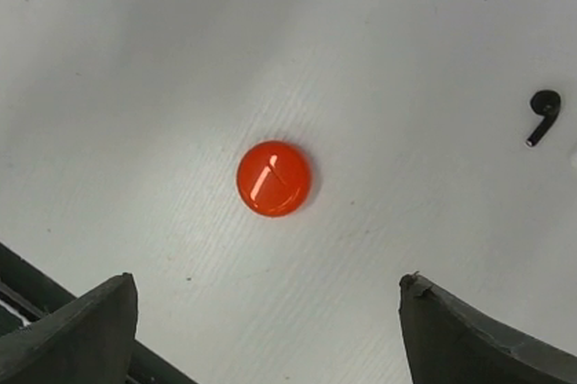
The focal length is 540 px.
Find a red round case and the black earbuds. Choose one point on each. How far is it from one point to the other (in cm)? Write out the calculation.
Red round case: pixel (274, 178), depth ~ 34.1 cm
Black earbuds: pixel (543, 113), depth ~ 30.9 cm
Gap across the image ~ 15.9 cm
Depth gap = 34.1 - 30.9 = 3.2 cm
Distance = sqrt(gap across the image**2 + depth gap**2) = sqrt(15.9**2 + 3.2**2) = 16.2 cm
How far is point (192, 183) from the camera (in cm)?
37.5
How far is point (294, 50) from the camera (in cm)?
34.6
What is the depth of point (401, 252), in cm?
34.4
